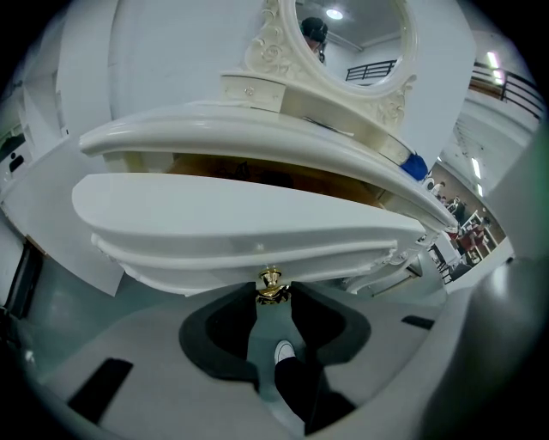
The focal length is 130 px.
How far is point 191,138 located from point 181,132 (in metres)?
0.01

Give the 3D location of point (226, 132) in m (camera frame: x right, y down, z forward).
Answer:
(-0.037, -0.068, 0.087)

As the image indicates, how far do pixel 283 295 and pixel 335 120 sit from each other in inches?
21.34

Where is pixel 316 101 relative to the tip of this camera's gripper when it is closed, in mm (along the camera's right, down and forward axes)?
(121, -403, 185)

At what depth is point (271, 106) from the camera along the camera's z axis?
0.28m

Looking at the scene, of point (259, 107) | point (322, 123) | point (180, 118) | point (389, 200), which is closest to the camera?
point (180, 118)

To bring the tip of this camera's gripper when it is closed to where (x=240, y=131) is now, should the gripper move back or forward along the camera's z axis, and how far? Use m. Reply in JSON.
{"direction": "back", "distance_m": 0.023}

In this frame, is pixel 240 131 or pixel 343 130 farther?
pixel 343 130

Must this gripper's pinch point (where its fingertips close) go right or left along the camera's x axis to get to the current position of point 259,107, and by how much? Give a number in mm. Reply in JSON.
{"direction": "left", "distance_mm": 45}

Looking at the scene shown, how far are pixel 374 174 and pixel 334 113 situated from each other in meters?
0.37

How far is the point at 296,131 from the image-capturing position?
94 millimetres

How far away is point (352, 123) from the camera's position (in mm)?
353

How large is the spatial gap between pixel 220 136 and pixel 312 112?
44.3cm

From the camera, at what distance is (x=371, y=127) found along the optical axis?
0.33 meters

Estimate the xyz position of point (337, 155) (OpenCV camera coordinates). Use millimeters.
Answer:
(59, -60, 106)

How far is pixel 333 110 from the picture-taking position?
317 millimetres

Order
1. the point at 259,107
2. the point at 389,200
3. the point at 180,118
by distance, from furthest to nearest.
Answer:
the point at 259,107 > the point at 389,200 > the point at 180,118

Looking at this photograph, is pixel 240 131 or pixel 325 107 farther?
pixel 325 107

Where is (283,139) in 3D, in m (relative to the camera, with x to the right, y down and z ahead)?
(0.008, -0.063, 0.093)

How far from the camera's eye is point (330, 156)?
0.11 m

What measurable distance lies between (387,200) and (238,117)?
250 millimetres

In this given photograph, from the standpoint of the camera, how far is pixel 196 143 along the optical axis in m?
0.09

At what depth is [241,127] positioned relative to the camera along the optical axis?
0.09 metres

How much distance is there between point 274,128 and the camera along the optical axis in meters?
0.09

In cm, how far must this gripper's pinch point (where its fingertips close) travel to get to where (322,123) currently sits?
53.7

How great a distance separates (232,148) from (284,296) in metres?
0.12

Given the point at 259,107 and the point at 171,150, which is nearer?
the point at 171,150
